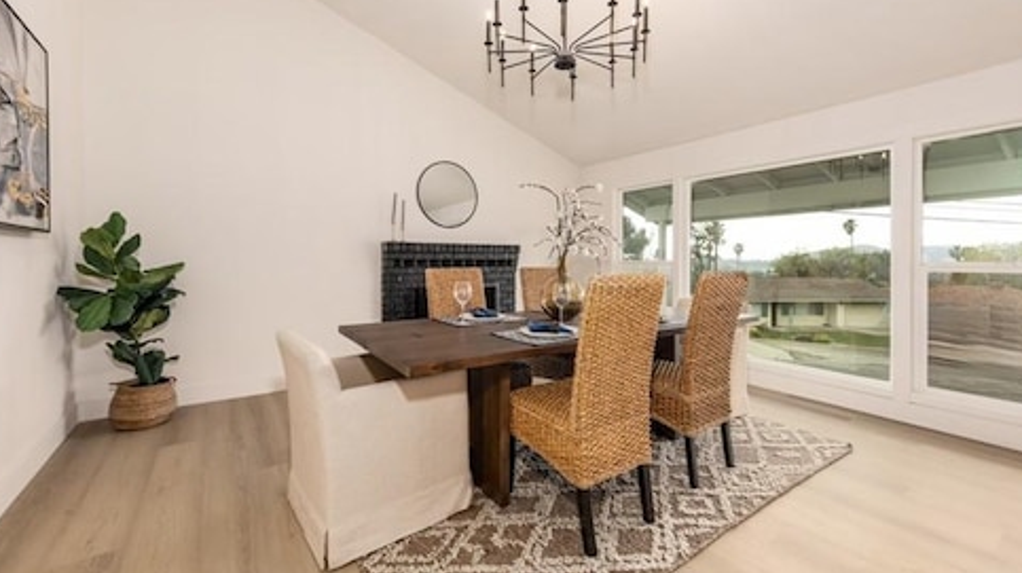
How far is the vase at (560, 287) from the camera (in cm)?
234.4
